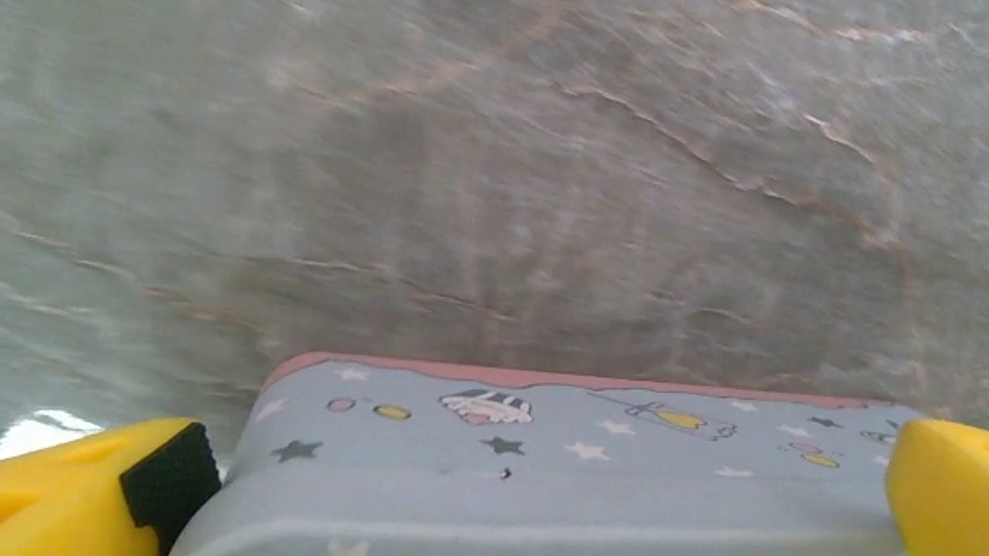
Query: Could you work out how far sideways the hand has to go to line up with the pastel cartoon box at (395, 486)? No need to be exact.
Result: left 0.02 metres
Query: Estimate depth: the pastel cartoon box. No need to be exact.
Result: 0.08 metres
